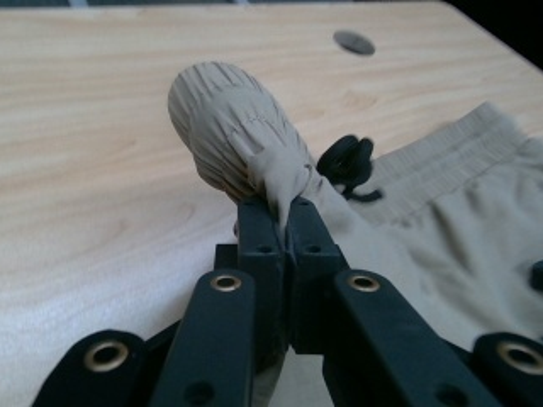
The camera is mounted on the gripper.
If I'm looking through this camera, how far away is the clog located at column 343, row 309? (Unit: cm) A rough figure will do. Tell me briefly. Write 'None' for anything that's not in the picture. None
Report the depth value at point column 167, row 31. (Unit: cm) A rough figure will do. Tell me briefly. Measured from the camera, point column 167, row 31 is 34 cm away.
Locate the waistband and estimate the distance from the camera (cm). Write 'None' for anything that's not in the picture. column 241, row 141, 12 cm
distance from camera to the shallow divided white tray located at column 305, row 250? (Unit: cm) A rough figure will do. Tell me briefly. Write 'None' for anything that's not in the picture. None
